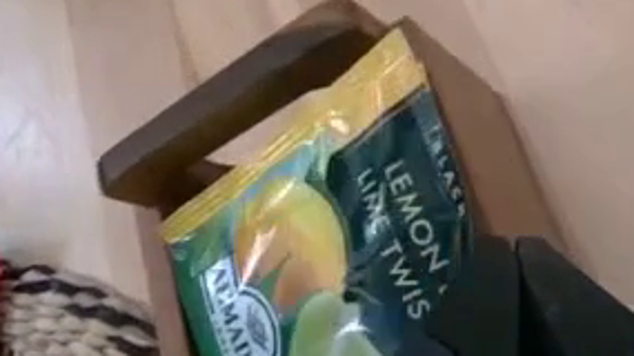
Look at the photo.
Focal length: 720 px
Q1. How far away from the viewer does the yellow-green tea sachet at (310,252) sit?
A. 134mm
B. 213mm
A1. A

Q2. Is the spot at (443,154) at less than 50mm from the camera?
A. No
B. Yes
A2. A

Q3. Which one is deeper in the image, the spot at (212,250) or the spot at (539,272)?
A. the spot at (212,250)
B. the spot at (539,272)
A3. A

